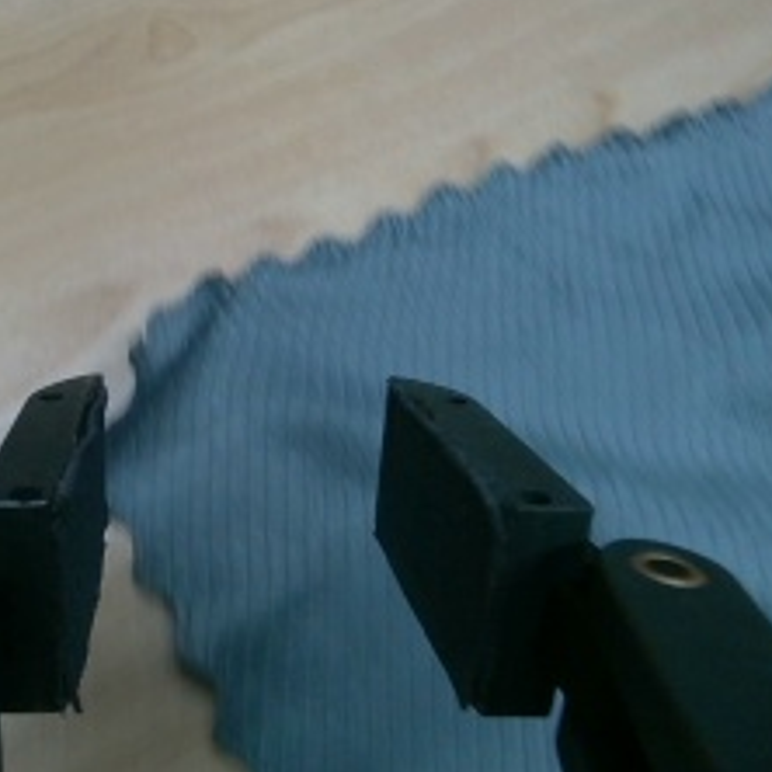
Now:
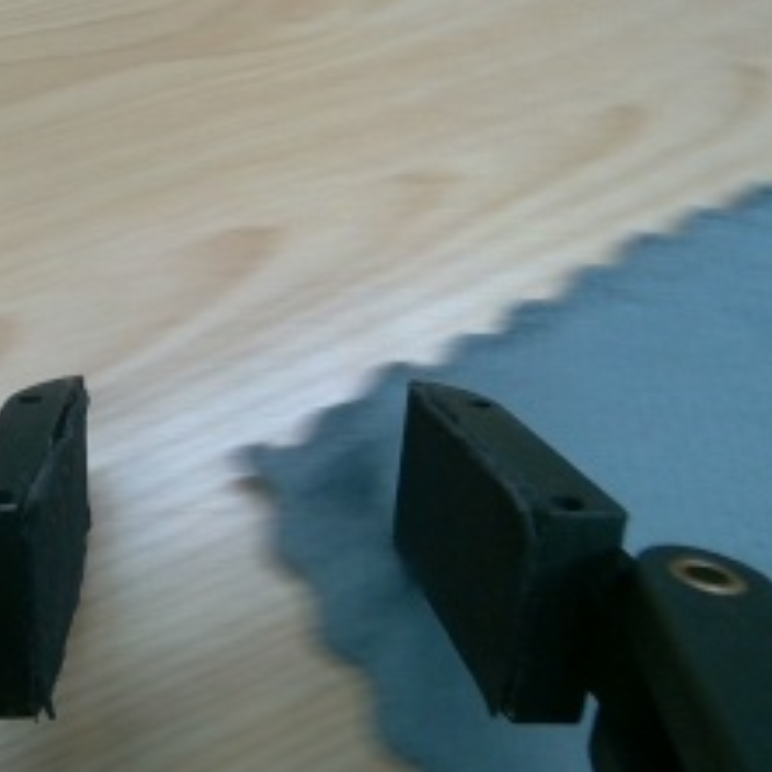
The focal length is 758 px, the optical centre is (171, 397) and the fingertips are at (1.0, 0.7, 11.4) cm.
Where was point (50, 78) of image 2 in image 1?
out of view
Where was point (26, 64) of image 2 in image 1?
out of view
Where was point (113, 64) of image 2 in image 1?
out of view
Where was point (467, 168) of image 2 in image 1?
[325, 211]
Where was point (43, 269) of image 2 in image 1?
out of view
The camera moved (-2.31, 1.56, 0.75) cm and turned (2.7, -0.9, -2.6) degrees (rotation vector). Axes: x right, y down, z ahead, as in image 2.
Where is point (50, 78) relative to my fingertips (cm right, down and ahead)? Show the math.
In image 1: out of view, so can't triangulate
Depth by eye ~ 15.6 cm
Right of the camera = (x - centre x) * depth / focal length = (50 - 171) * 15.6 / 758 = -2.5 cm
Down from the camera = (y - centre y) * depth / focal length = (78 - 397) * 15.6 / 758 = -6.6 cm
From the fingertips = (right, down, depth) - fingertips = (-2.5, -6.6, 15.6) - (1.0, 0.7, 11.4) = (-3.5, -7.3, 4.2) cm
Between the fingers? no
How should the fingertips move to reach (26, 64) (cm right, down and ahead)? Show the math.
In image 1: out of view, so can't triangulate
Depth by eye ~ 15.8 cm
Right of the camera = (x - centre x) * depth / focal length = (26 - 171) * 15.8 / 758 = -3.0 cm
Down from the camera = (y - centre y) * depth / focal length = (64 - 397) * 15.8 / 758 = -6.9 cm
From the fingertips = (right, down, depth) - fingertips = (-3.0, -6.9, 15.8) - (1.0, 0.7, 11.4) = (-4.0, -7.6, 4.4) cm
Between the fingers? no
